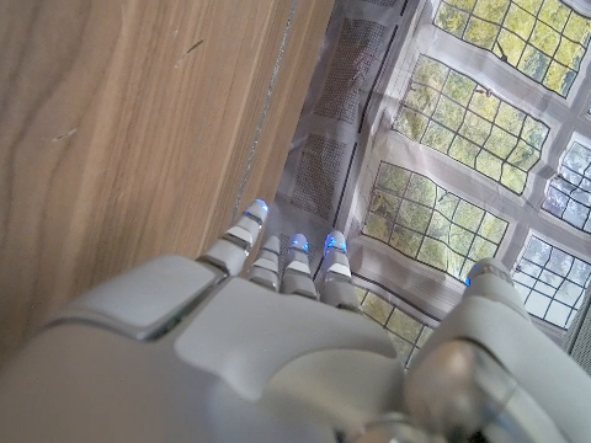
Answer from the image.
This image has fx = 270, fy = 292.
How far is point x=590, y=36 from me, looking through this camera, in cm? 53.5cm
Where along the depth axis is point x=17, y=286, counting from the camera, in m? 0.150m
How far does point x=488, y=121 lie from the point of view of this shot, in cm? 55.4cm
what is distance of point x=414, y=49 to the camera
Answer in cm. 56.0cm
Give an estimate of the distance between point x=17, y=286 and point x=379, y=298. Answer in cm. 58.9cm
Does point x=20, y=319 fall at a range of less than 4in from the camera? No
